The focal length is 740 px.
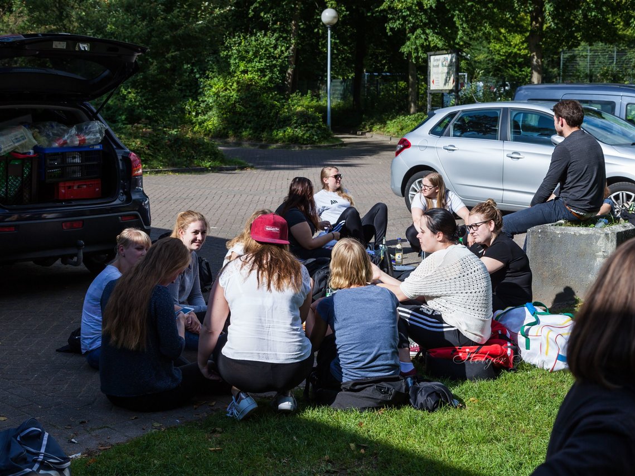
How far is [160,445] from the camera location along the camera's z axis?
4012 millimetres

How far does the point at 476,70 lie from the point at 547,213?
36.5 metres

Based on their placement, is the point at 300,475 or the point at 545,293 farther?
the point at 545,293

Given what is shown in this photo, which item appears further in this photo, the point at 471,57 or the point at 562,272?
the point at 471,57

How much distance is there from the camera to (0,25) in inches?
876

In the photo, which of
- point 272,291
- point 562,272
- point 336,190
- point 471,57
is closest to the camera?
point 272,291

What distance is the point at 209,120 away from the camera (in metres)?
28.1

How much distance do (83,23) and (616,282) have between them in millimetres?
20223

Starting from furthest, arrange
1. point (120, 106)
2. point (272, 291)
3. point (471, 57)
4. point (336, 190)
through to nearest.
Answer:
point (471, 57), point (120, 106), point (336, 190), point (272, 291)

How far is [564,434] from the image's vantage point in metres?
1.71

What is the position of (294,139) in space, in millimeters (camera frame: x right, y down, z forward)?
(-820, -3467, 25942)

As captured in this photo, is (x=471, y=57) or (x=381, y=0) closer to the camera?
(x=381, y=0)

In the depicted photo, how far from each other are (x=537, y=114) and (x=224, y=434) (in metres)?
7.72

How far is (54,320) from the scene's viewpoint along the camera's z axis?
21.7 feet

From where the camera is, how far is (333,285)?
15.8 ft

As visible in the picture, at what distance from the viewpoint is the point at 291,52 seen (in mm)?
30412

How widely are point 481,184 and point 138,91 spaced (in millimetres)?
12203

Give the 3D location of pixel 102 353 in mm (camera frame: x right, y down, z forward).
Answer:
(-1315, 703, 4530)

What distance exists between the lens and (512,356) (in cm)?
527

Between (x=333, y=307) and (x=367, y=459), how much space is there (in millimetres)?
1133

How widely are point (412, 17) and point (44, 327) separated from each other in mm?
24571

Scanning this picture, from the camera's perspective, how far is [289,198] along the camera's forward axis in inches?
288

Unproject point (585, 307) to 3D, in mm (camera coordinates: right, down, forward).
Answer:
(639, 167, 1761)
